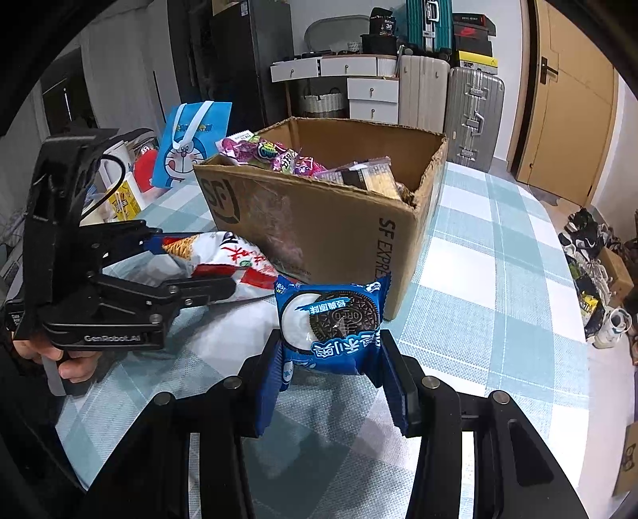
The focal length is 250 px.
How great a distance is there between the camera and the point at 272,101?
5.116 feet

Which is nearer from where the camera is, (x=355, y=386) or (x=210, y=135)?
(x=355, y=386)

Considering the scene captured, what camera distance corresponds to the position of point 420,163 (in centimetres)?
22.1

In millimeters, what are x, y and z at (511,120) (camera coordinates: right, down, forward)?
(1388, -1198, 1197)

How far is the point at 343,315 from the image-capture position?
106 millimetres

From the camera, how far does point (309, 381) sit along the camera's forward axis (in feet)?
0.500

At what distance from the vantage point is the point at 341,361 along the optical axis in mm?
100

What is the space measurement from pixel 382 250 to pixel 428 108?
1.557 m

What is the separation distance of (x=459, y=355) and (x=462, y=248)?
121 mm

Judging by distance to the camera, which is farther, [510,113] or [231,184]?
[510,113]

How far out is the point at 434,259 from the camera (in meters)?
0.219

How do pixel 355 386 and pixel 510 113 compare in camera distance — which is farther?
pixel 510 113

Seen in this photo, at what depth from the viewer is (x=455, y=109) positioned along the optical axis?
1.075 metres

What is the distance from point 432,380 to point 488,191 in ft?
1.210

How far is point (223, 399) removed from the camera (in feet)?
0.210

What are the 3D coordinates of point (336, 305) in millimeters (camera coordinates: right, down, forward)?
(2, 13, 108)

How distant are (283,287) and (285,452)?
103 mm
